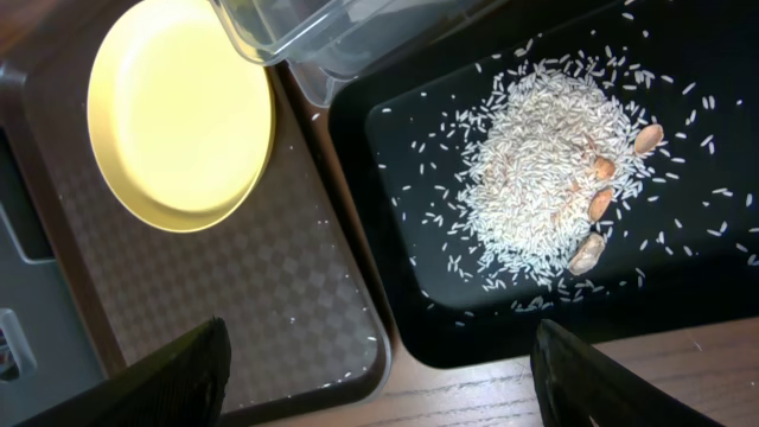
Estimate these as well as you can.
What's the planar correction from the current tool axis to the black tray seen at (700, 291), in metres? The gripper should go 0.18 metres right and 0.06 metres down.
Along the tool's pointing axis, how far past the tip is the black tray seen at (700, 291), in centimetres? About 11 centimetres, forward only.
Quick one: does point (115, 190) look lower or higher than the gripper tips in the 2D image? Point (115, 190) is higher in the 2D image.
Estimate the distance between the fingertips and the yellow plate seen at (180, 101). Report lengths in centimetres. roughly 30 centimetres
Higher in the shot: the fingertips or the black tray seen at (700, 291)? The black tray seen at (700, 291) is higher in the shot.
